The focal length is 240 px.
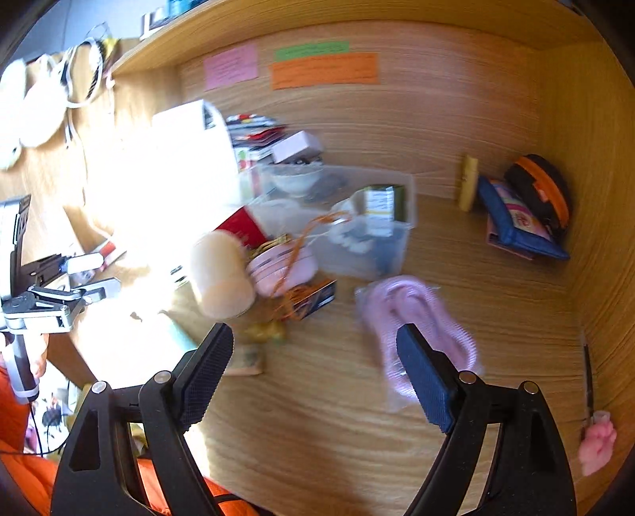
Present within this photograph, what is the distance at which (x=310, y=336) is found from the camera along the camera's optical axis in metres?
0.20

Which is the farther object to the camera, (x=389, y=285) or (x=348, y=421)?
(x=389, y=285)

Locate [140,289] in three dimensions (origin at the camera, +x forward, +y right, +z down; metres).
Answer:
(0.266, -0.231, 0.034)

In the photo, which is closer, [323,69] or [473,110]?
[473,110]

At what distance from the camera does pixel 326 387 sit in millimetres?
164

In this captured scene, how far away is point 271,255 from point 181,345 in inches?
4.50

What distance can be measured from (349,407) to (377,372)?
0.116 feet

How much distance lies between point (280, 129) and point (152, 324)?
0.40 metres

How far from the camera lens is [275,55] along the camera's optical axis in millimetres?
346

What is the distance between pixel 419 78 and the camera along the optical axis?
300mm

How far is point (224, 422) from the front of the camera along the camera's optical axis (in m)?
0.14

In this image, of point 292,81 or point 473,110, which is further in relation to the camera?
point 292,81

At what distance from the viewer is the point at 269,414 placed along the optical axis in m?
0.15

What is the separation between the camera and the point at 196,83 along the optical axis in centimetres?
42.1

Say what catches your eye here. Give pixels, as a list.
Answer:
- pink cable (417, 314)

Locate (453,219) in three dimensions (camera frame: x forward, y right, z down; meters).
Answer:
(0.349, 0.227, -0.072)

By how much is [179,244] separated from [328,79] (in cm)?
39.1

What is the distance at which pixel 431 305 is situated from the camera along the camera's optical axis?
19.3cm
